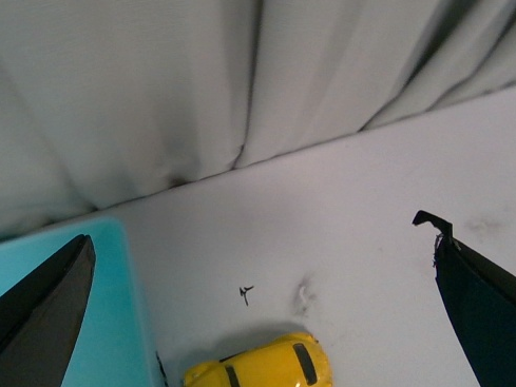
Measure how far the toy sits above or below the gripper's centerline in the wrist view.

The up/down offset of the toy from the tool axis, in the gripper's own frame, is 18.8 centimeters down.

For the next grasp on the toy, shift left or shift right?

With the gripper as reference, the toy sits to the right.

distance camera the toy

The z-distance from the camera to the toy is 27.1 centimeters.

